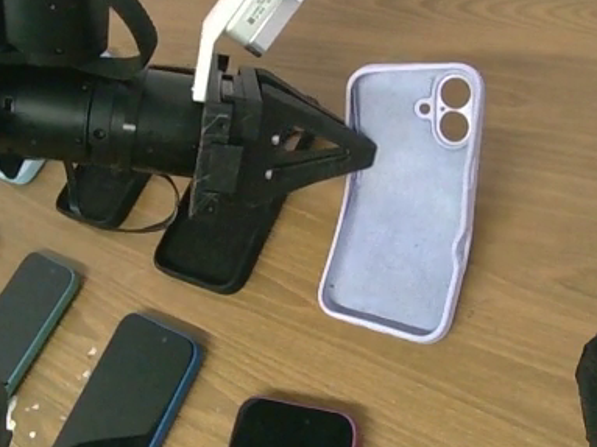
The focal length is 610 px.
<question>How far past the fingertips, in the pointing direction, is the phone case at [392, 278]?</question>
<answer>20.4 cm</answer>
<question>left or right of the jaws: the phone case at [392, 278]</question>
<answer>right</answer>
